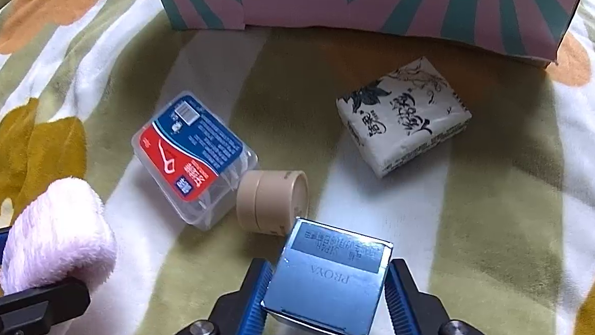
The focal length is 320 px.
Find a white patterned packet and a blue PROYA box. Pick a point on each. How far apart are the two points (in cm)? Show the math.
White patterned packet: pixel (398, 116), depth ≈ 16.0 cm
Blue PROYA box: pixel (327, 282), depth ≈ 10.1 cm
Gap in the image plane ≈ 7.8 cm
Depth gap = 16.0 - 10.1 = 5.9 cm
Straight-line distance = sqrt(gap in the image plane^2 + depth gap^2) = sqrt(7.8^2 + 5.9^2) = 9.8 cm
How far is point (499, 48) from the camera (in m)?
0.168
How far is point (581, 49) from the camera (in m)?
0.186
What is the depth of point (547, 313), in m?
0.120
